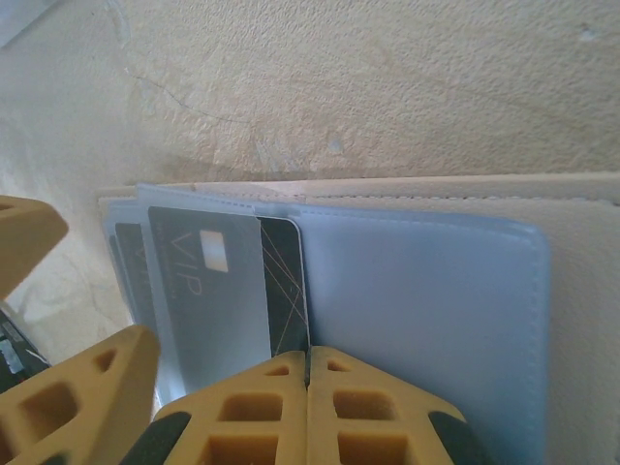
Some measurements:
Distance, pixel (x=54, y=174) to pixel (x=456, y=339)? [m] 0.196m
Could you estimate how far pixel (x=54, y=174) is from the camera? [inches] 7.3in
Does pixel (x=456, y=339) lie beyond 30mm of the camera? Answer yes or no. yes
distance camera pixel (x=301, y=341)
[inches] 3.6in
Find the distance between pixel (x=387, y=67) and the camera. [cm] 6.6cm
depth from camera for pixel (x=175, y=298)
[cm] 12.2cm
